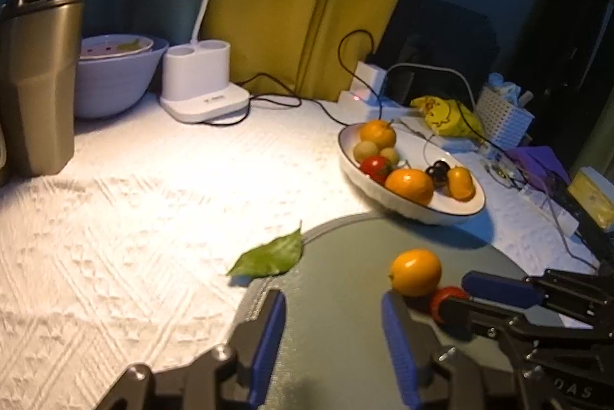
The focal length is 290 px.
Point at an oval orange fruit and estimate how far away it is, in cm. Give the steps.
Location: (411, 183)
Edge pixels: (390, 174), (433, 193)
Span in pixels = √((433 - 390)² + (193 - 174)²) = 47 px
Physical span ≈ 4.1 cm
Depth = focal length · physical span / span in pixels = 290 · 4.1 / 47 = 25.3 cm
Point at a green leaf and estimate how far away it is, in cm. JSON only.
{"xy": [276, 257], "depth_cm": 18.9}
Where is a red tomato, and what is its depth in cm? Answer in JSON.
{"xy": [376, 166], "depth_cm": 26.4}
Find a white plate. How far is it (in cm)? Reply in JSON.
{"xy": [405, 207], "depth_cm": 24.0}
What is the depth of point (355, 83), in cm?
42.5
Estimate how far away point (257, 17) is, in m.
0.303
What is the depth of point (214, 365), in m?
0.070
